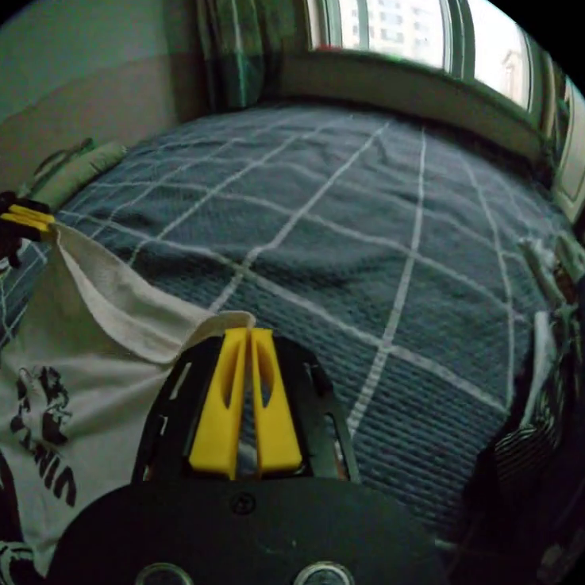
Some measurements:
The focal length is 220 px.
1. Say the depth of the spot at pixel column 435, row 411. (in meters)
That's 0.195 m.
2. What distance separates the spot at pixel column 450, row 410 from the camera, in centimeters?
Roughly 19.5 cm from the viewpoint.
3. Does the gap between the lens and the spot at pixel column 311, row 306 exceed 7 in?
yes
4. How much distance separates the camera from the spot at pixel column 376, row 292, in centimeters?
It's about 29.3 cm away.
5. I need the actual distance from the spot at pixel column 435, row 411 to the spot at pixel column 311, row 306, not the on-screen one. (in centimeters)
Straight line: 18.7 cm.
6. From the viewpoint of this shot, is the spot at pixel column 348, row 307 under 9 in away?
no
